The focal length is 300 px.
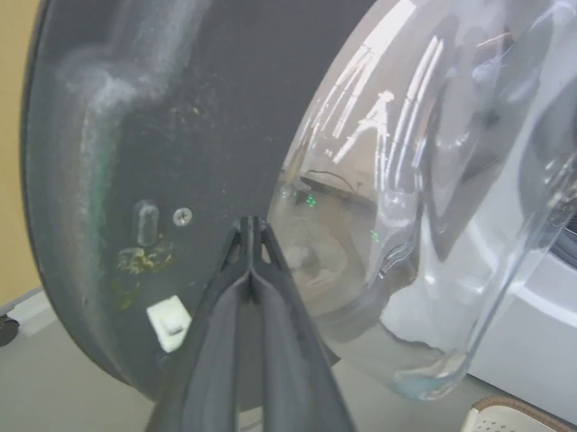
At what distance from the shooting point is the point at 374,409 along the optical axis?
0.56 m

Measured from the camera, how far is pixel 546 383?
52.6 cm

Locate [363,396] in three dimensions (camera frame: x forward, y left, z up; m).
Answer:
(0.576, -0.140, -0.344)

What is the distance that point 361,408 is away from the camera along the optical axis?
1.809ft

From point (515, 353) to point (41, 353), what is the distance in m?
0.90

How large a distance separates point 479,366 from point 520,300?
0.18 m

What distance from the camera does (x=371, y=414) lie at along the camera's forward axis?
1.800 feet

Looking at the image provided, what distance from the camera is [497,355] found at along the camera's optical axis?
549 millimetres

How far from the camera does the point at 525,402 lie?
0.56 metres

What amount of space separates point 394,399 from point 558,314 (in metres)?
0.30

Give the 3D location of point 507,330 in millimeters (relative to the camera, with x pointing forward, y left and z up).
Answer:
(518, -363, -192)

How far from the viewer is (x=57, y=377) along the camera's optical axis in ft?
1.73

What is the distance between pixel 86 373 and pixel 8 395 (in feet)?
0.47

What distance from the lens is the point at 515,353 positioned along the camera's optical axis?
0.53 metres

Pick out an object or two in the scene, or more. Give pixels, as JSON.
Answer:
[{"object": "glass bowl", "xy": [416, 210]}]
